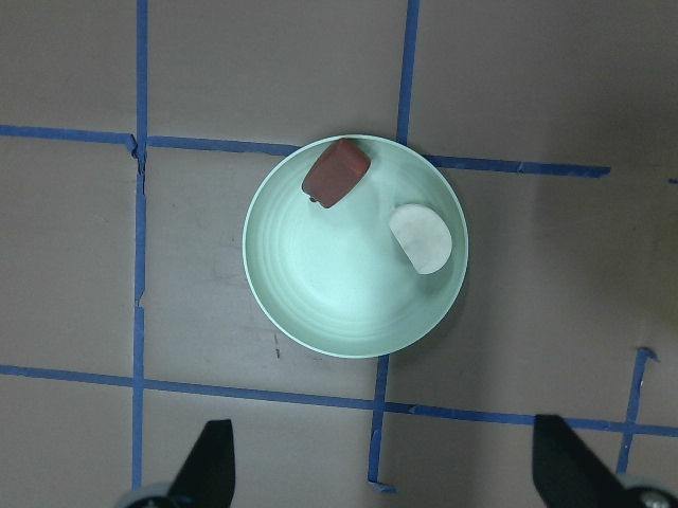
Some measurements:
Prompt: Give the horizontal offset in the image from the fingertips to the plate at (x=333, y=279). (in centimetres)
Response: 2.3 centimetres left

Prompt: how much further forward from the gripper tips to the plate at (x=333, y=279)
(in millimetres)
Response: about 301 millimetres

